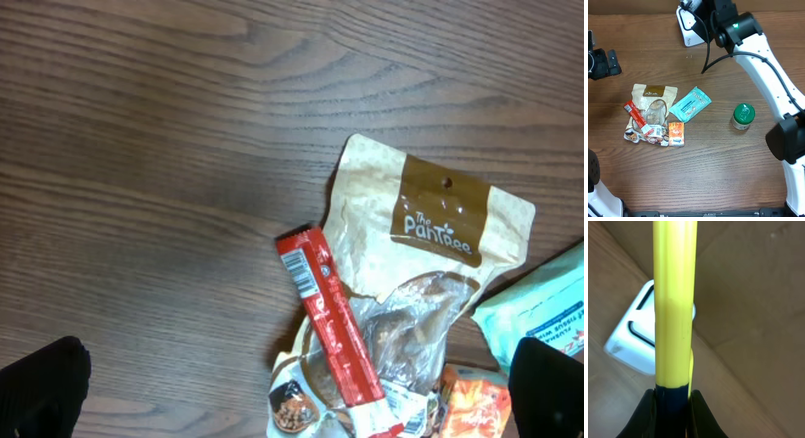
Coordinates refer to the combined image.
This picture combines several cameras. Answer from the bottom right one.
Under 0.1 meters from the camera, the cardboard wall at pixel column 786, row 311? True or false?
false
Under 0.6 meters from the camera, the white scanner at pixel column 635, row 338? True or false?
true
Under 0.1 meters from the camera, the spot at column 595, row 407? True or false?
false
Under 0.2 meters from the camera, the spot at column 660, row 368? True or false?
true
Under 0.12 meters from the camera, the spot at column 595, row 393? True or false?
false
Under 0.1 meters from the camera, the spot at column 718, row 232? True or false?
false
